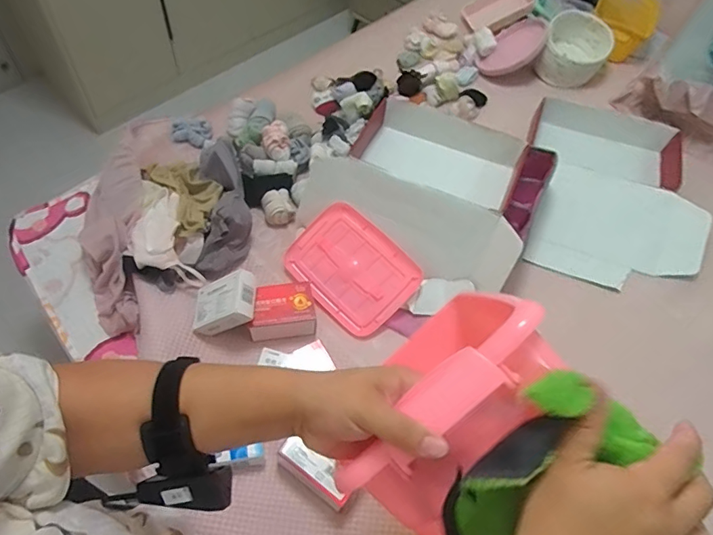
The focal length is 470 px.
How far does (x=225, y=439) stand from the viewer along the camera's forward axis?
0.34 meters

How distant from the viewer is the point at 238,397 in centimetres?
33.5

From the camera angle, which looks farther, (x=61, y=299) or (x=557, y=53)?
(x=557, y=53)

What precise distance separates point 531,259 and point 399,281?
337mm

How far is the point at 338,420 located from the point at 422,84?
135.9 cm

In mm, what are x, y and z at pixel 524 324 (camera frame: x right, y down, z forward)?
(105, 36, 325)

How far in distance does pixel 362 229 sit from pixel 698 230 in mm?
770

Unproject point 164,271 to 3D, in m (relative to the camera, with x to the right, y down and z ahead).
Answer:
(-0.411, 0.008, 0.966)

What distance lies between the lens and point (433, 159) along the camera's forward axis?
1198 millimetres

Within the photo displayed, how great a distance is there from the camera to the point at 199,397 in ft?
1.10

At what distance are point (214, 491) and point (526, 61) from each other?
156.3cm

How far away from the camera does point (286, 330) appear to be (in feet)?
3.05

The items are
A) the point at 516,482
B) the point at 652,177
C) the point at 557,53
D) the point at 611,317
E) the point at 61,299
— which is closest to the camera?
the point at 516,482

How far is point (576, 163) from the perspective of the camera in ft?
4.29

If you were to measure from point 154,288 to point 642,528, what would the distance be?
89.8 centimetres

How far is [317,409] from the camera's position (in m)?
0.33

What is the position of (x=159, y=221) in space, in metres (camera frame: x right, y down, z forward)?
(-0.446, -0.103, 1.017)

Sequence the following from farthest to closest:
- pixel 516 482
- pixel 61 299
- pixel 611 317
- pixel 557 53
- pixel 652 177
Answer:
pixel 557 53 > pixel 652 177 > pixel 611 317 > pixel 61 299 > pixel 516 482

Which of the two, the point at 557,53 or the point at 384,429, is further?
the point at 557,53

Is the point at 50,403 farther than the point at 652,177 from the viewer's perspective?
No

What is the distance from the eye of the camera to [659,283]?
1158 millimetres

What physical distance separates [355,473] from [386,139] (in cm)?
101.0

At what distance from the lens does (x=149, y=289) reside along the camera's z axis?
0.96 metres
